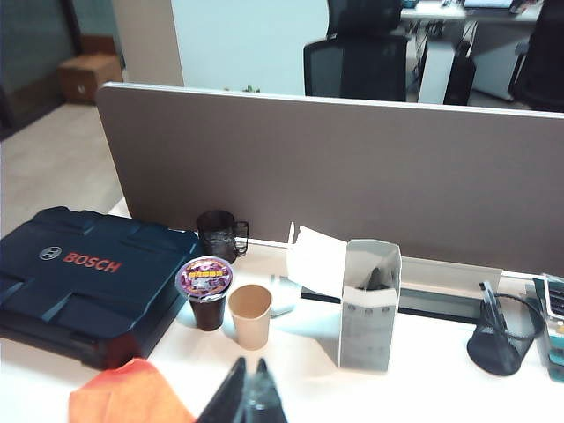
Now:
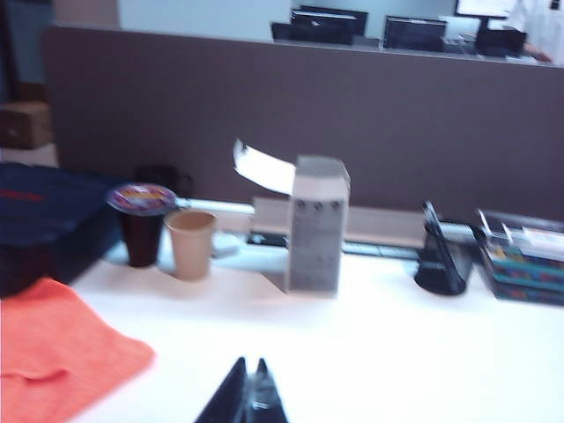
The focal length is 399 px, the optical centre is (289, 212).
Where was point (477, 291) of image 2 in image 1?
[532, 368]
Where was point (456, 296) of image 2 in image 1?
[510, 376]
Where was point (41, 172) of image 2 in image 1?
[116, 227]
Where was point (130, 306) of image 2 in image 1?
[201, 381]
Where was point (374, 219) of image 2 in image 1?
[430, 267]
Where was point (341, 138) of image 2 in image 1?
[397, 192]
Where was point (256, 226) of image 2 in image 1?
hidden
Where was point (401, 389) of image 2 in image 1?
out of view
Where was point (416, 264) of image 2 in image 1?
[470, 327]
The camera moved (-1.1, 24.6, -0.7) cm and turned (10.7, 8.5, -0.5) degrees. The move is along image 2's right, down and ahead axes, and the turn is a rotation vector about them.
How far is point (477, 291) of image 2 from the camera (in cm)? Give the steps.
Match in image 1: (532, 368)
Lens distortion: small
Without the rotation = (532, 368) rotated by (-10.7, -8.5, 0.5) degrees = (473, 447)
Shift in y = 447 - 291 = 156 px
Pixels from centre = 447 - 212 = 235 px
Depth = (focal length * move down - pixels from centre * move ahead) / shift = (399 * 24.6 - 235 * (-0.7)) / 156 = (9815.4 - (-164.5)) / 156 = 9979.9 / 156 = 64.0 cm
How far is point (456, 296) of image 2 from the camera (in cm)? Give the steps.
Match in image 1: (510, 376)
Lens distortion: small
Without the rotation = (510, 376) rotated by (-10.7, -8.5, 0.5) degrees = (453, 457)
Shift in y = 457 - 296 = 161 px
Pixels from centre = 457 - 212 = 245 px
Depth = (focal length * move down - pixels from centre * move ahead) / shift = (399 * 24.6 - 245 * (-0.7)) / 161 = (9815.4 - (-171.5)) / 161 = 9986.9 / 161 = 62.0 cm
